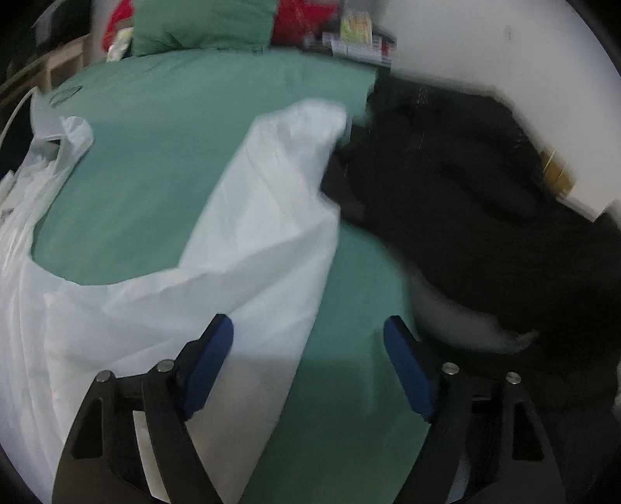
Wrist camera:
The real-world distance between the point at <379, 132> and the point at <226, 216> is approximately 17 centimeters.
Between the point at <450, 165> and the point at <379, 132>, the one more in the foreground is the point at <450, 165>.
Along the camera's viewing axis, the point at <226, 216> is 17 centimeters out.
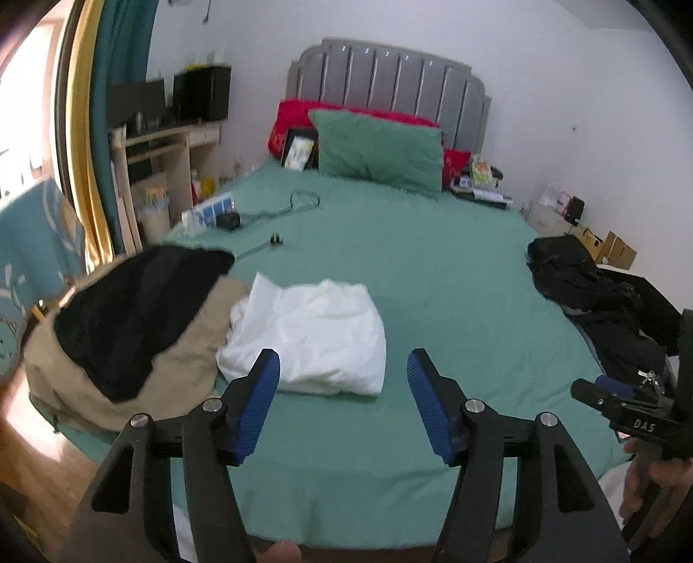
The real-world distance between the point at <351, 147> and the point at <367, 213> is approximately 51 centimeters.
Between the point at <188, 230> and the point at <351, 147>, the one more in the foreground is the point at <188, 230>.
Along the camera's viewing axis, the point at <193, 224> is 64 centimeters out.
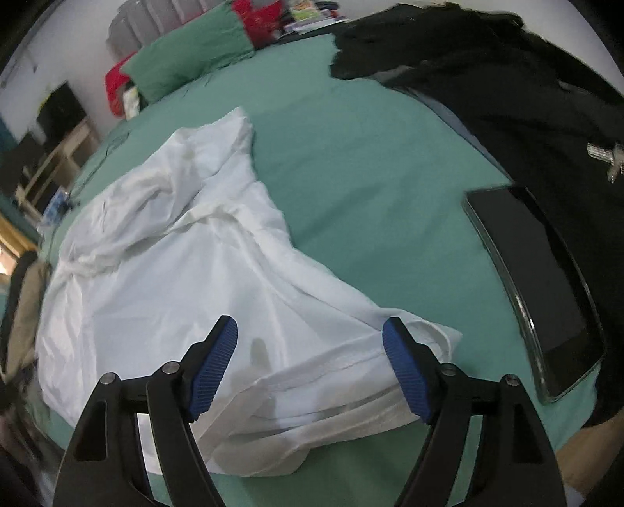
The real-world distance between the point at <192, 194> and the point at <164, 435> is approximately 24 centimeters.
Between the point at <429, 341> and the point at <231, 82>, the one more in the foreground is the point at <429, 341>.
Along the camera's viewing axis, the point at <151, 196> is 23 centimeters out.
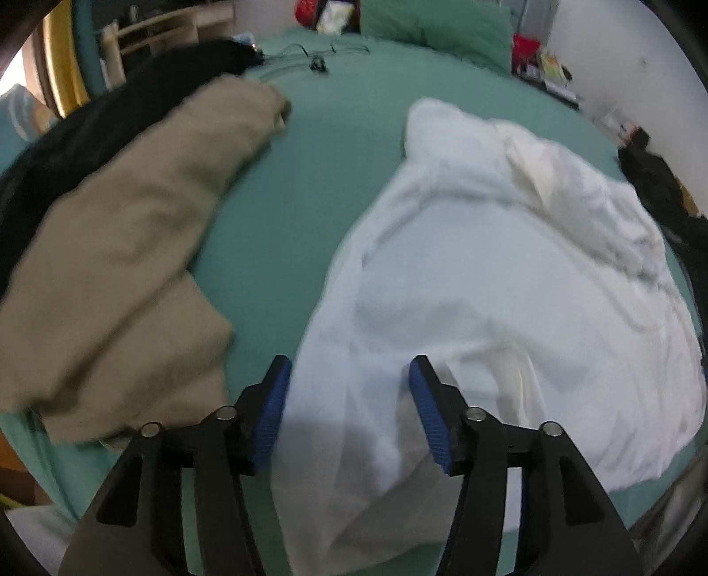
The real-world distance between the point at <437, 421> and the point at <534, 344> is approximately 10 centimeters.
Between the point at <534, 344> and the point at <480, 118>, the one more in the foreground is the point at <534, 344>.
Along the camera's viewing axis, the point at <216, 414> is 7 centimeters out.
